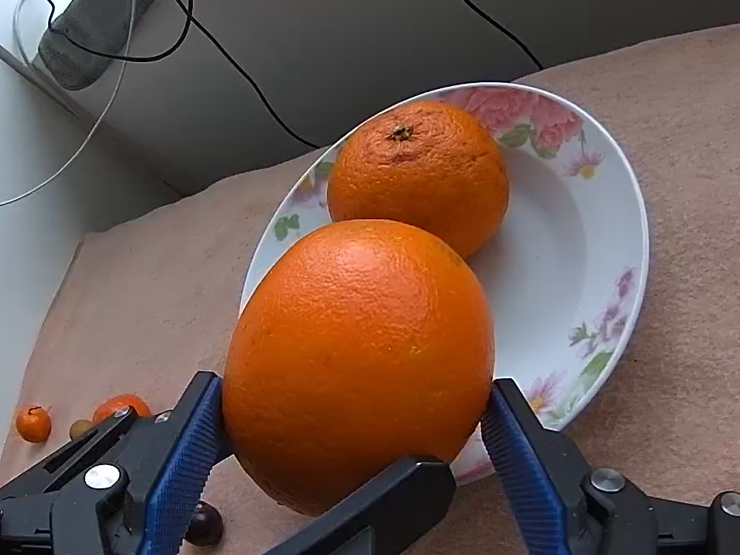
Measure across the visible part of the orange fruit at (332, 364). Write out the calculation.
True span ≈ 6.4 cm
Edges: (223, 409), (487, 303)
Apparent span = √((487 - 223)² + (409 - 303)²) = 284 px
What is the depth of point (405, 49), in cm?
37.6
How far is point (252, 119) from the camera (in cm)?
48.6
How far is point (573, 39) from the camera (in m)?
0.329
